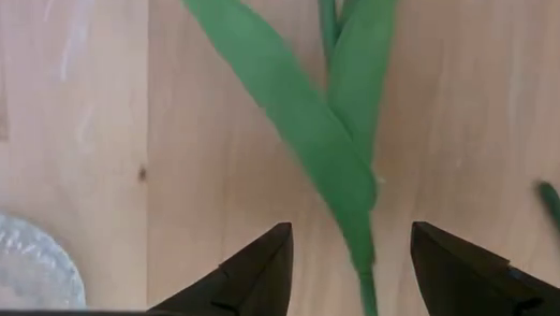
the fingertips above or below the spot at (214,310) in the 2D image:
above
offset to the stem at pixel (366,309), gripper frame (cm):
right: 0.7 / down: 3.1 / forward: 0.7
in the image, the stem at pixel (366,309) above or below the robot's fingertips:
below
